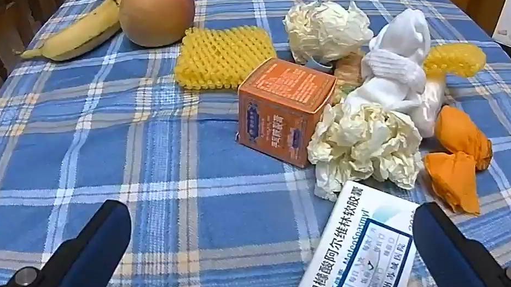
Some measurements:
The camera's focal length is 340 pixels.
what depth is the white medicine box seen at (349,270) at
14.2 cm.
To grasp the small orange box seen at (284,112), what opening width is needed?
4.9 cm.
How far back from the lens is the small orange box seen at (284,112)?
18.6 cm.
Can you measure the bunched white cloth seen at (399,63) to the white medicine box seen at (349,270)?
12.6 cm.
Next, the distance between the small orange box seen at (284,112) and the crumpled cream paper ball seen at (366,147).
4.9 cm.
